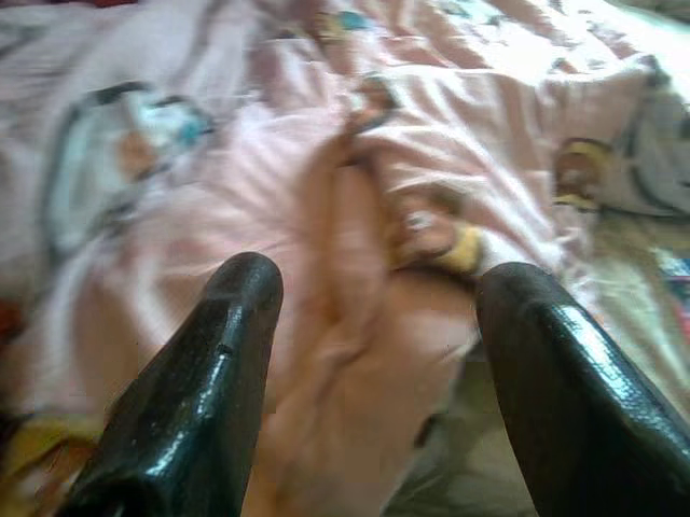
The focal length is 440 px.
In terms of distance from the camera, does the surface at (11, 281) exceed the surface at (458, 444)? Answer: no
Could you work out the distance between the surface at (458, 444) and the surface at (499, 166) (centimetres)? No need to be exact. Just the number. Answer: 23
Guess how far the surface at (231, 305) is from the lens. Give it in centimetres. No need to be exact. Just the number. Answer: 8
